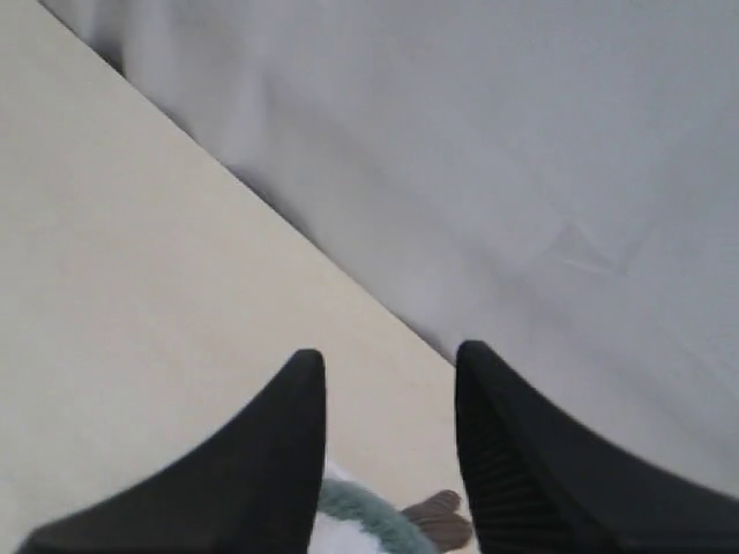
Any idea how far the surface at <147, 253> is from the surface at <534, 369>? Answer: 328 millimetres
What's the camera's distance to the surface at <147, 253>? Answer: 460 millimetres
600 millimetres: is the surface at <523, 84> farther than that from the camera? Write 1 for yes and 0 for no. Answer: 0
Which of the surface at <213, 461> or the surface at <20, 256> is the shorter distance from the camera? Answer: The surface at <213, 461>
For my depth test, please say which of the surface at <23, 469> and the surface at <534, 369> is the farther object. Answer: The surface at <534, 369>
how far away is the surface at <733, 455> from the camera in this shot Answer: 405 millimetres
